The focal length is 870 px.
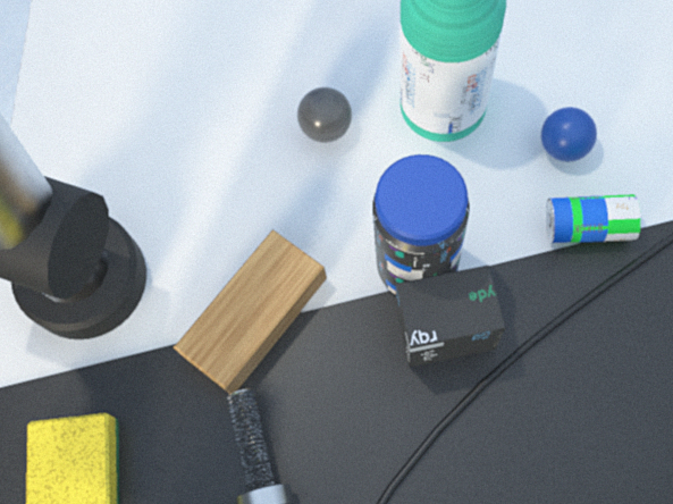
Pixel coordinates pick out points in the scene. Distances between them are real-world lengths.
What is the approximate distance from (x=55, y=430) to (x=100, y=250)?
0.13 m

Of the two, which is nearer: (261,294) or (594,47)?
(261,294)

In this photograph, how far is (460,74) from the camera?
57.8 cm

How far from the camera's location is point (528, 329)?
0.62 meters

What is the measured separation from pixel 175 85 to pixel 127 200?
0.345 feet

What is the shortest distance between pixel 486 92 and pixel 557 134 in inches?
2.39

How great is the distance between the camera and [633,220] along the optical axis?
1.996ft

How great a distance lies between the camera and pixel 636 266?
2.046ft

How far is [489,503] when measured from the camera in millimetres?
583

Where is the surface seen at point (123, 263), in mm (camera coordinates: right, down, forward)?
(-153, 9, 621)

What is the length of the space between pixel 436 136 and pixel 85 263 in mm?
279

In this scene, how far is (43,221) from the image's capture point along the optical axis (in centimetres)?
51.0

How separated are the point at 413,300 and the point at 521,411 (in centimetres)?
11.7

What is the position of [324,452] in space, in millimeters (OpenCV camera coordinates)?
(-9, 139, 601)

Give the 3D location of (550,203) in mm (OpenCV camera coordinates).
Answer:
(154, -35, 619)

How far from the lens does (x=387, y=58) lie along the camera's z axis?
70.2 cm

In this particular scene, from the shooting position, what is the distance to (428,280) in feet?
1.87

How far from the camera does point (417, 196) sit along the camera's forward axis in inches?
20.37

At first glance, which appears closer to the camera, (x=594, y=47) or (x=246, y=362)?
(x=246, y=362)

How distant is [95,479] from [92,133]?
276mm
